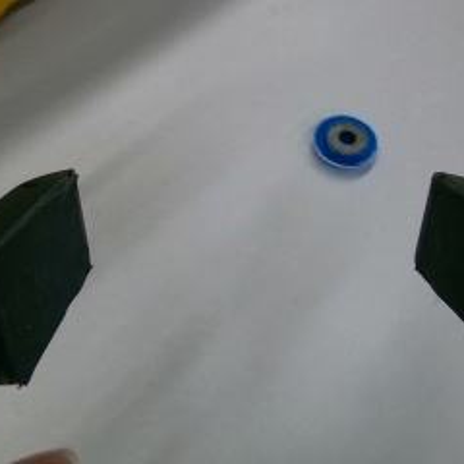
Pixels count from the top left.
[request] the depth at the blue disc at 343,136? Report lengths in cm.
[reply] 19.4 cm
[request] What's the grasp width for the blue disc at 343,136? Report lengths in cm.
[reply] 2.7 cm
